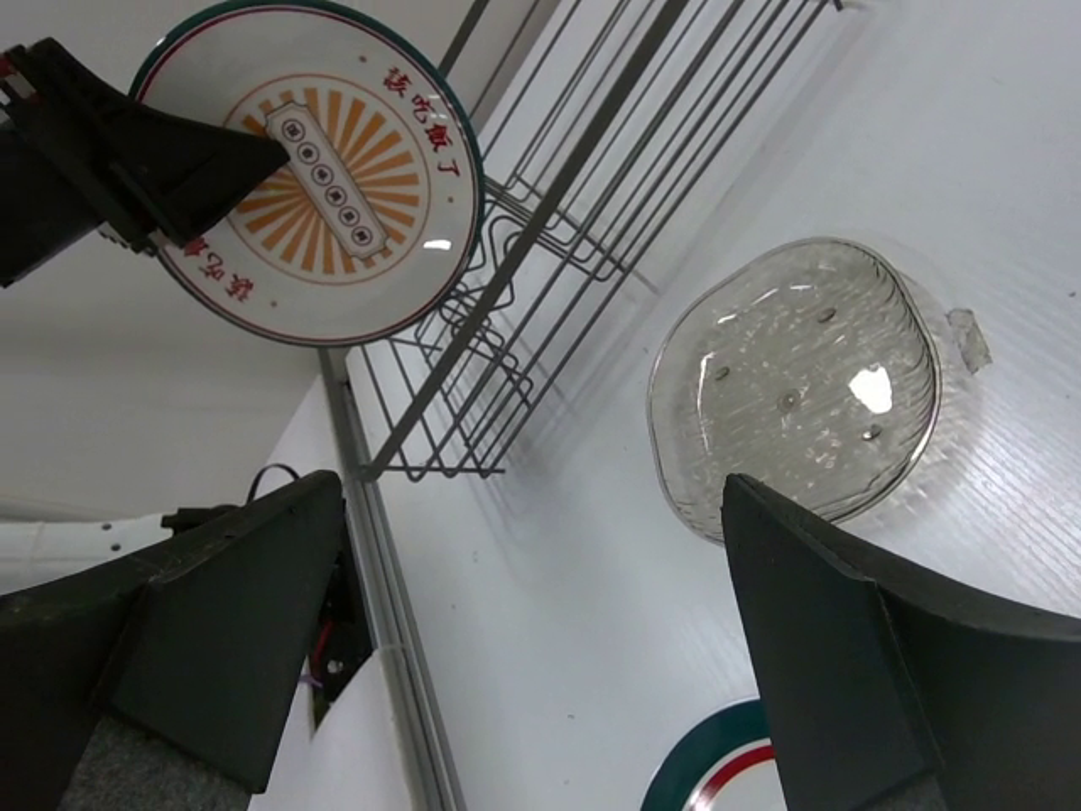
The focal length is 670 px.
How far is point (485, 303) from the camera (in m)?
0.361
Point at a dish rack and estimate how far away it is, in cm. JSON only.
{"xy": [644, 122], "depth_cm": 48.0}
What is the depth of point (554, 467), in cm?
44.2
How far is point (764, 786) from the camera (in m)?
0.272
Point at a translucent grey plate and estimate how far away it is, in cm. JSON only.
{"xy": [798, 379], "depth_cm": 32.2}
